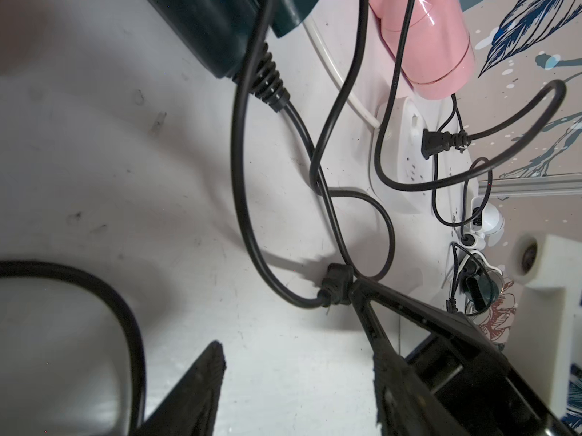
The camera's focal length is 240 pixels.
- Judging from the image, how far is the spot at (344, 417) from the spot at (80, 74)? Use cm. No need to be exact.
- It's about 26 centimeters.
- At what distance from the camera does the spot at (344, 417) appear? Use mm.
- Roughly 206 millimeters from the viewpoint.
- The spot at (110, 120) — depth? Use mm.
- 90 millimeters.
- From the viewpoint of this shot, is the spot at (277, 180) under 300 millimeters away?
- yes
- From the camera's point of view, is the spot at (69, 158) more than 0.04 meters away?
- yes
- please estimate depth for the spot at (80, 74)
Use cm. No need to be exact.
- Roughly 8 centimeters.
